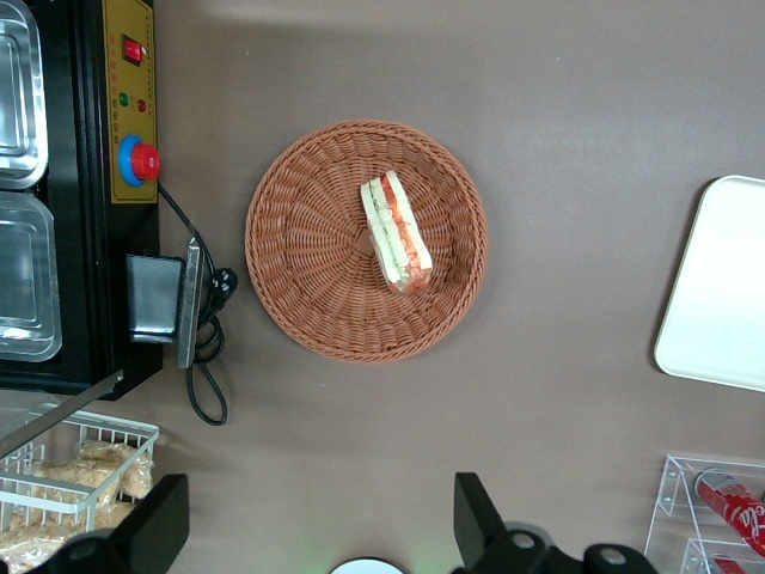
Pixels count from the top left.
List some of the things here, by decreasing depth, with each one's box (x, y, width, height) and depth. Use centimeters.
1. clear acrylic rack: [644, 454, 121, 120], 66.5 cm
2. packaged bread: [79, 440, 74, 59], 62.9 cm
3. red soda can: [694, 469, 71, 88], 60.6 cm
4. white tray: [655, 176, 110, 215], 60.3 cm
5. round wicker tray: [245, 121, 243, 241], 60.2 cm
6. packaged bread: [31, 460, 89, 46], 59.9 cm
7. clear plastic container: [0, 191, 62, 171], 50.7 cm
8. white wire basket: [0, 411, 159, 121], 50.0 cm
9. wrapped sandwich: [361, 171, 72, 122], 48.5 cm

